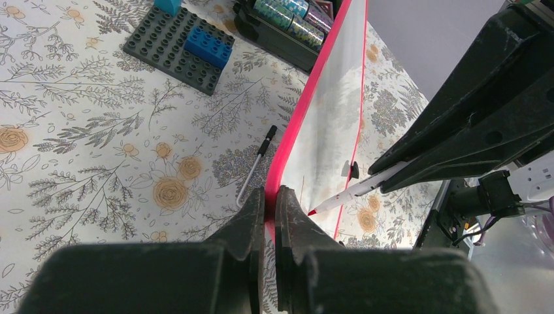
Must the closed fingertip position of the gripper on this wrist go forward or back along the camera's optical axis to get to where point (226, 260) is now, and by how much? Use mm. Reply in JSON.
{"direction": "back", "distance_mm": 111}

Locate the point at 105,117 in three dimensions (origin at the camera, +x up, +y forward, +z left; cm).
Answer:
(5.0, 32.6, 20.3)

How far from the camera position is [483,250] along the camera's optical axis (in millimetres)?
642

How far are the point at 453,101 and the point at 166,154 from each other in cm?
30.5

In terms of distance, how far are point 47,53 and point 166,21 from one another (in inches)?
6.31

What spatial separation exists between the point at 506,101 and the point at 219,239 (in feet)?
0.582

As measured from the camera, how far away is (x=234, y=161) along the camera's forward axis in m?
0.394

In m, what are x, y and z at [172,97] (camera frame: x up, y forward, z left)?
(0.086, 0.382, 0.144)

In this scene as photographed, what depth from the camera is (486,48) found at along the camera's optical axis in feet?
0.484

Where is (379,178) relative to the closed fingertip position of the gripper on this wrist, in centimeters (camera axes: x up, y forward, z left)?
(0.5, 5.5, -7.6)

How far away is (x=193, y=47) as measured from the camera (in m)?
0.404

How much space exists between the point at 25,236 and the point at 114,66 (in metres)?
0.216

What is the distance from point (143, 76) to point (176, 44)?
73mm

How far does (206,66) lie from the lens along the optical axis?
0.415 metres

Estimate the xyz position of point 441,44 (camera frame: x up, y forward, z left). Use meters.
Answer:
(0.316, 0.764, -0.450)

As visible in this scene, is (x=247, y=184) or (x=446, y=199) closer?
(x=247, y=184)

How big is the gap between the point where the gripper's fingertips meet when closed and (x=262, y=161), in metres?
0.270

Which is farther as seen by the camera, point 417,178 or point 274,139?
point 274,139

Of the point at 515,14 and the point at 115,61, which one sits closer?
the point at 515,14

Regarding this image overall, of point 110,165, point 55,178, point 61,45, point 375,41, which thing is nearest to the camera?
point 55,178

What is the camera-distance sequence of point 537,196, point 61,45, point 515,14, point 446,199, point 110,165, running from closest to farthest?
1. point 515,14
2. point 110,165
3. point 61,45
4. point 537,196
5. point 446,199

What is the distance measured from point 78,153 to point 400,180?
0.317 metres

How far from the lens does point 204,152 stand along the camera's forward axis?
1.231 feet

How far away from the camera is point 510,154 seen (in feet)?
0.566

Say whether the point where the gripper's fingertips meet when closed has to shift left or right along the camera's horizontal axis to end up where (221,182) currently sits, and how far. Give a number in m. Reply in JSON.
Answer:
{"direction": "left", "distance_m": 0.073}

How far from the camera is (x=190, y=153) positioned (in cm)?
36.5

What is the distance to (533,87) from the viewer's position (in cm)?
13.3
